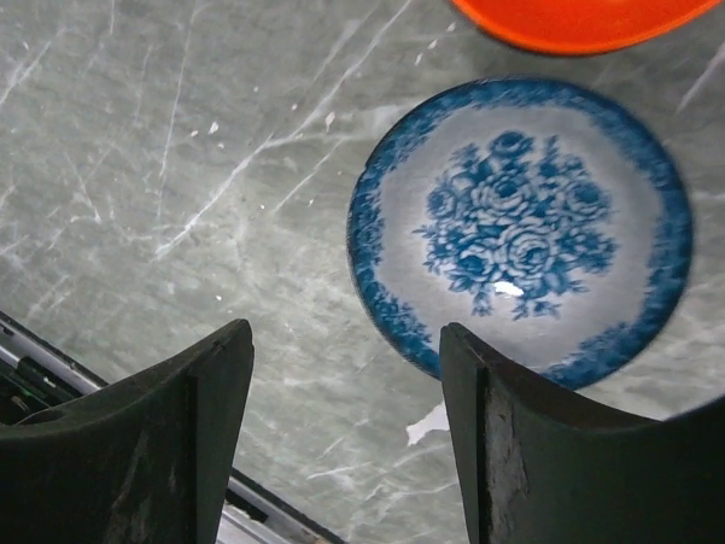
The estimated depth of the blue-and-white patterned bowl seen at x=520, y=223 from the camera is 20.8cm.
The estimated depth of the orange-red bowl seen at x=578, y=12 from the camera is 15.2cm.
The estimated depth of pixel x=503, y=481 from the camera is 9.0cm.
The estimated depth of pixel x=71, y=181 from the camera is 29.7cm.
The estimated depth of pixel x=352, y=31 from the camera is 22.8cm.
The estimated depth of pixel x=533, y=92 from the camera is 15.5cm.
